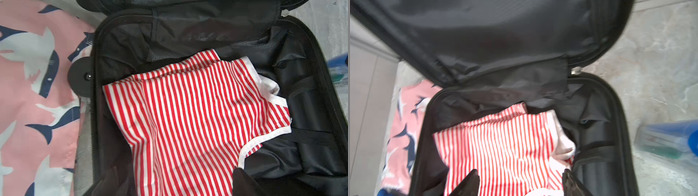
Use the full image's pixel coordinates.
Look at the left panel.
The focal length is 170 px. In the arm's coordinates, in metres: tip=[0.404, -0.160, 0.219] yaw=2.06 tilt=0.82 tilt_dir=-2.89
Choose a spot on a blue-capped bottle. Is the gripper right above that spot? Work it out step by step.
Blue-capped bottle: at (342, 75)
Going straight down, the gripper lands at: (148, 155)
Error right in the picture: about 0.340 m
Error up in the picture: about 0.120 m
Picture right, in the arm's axes = (cos(yaw), sin(yaw)) = (cos(2.06), sin(2.06)) = (-0.470, 0.883)
Picture up, in the arm's axes = (-sin(yaw), cos(yaw)) = (-0.883, -0.470)
Move = error right * picture right + error up * picture up = 0.340 * (-0.470, 0.883) + 0.120 * (-0.883, -0.470) = (-0.266, 0.244) m
New position = tip + move = (0.404, -0.160) + (-0.266, 0.244) = (0.138, 0.084) m
Distance to move = sqrt((-0.266)^2 + 0.244^2) = 0.361 m
Lined up (within 0.02 m)? 0.361 >= 0.02, so no
